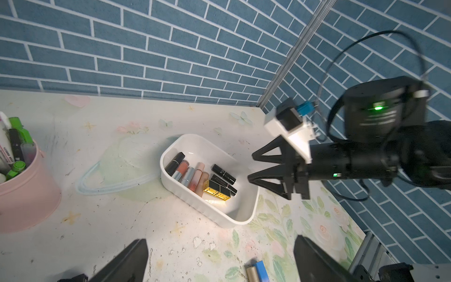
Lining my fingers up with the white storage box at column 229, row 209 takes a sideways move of 2.4 cm right.
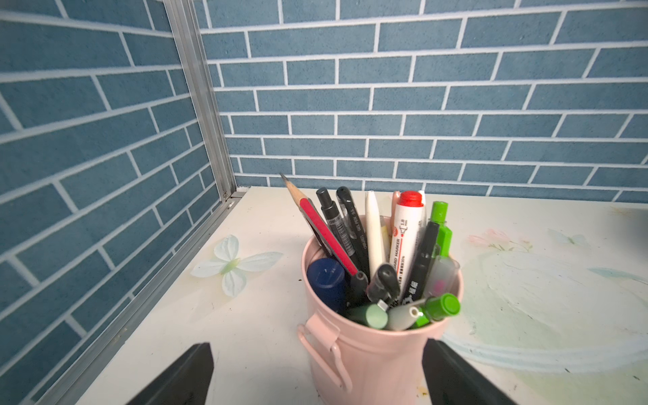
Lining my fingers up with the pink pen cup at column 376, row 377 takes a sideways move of 3.4 cm right.
